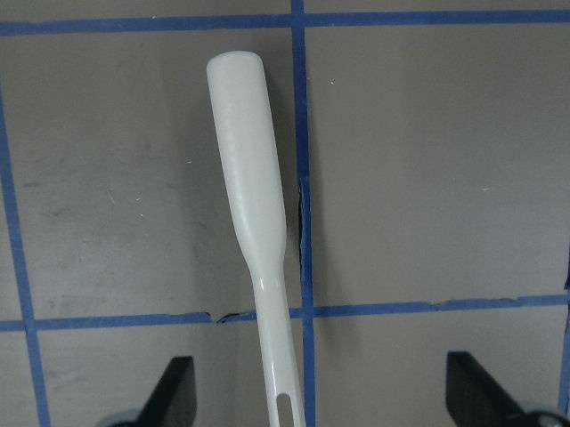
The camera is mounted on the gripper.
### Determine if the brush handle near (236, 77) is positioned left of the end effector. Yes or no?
yes

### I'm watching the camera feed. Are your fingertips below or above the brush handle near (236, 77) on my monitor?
below

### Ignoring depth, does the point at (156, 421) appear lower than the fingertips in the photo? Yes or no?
yes

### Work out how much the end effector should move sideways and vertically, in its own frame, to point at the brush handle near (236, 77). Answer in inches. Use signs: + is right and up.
(-1.8, 5.3)

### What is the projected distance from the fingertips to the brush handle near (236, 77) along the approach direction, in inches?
4.9

